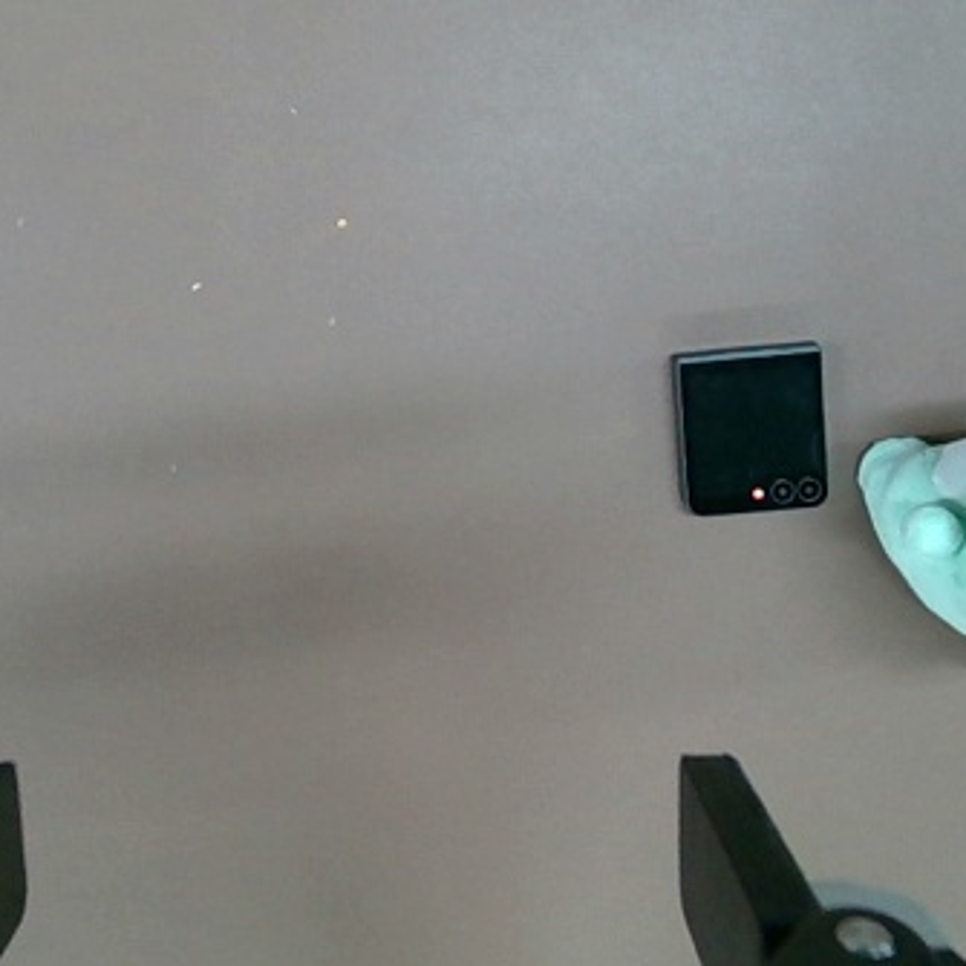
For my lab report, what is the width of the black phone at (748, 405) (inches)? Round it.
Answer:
Around 3 in across.
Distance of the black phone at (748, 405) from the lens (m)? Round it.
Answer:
It's roughly 0.56 m from the lens.
